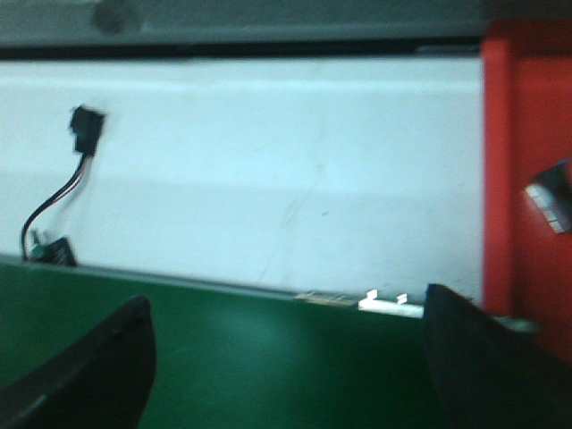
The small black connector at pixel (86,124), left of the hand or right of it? From what I can see, left.
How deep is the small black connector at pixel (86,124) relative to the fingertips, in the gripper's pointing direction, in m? Roughly 0.246 metres ahead of the tips.
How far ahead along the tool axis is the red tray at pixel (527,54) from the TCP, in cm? Around 19.5 centimetres to go.
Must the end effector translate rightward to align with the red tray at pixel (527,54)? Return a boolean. true
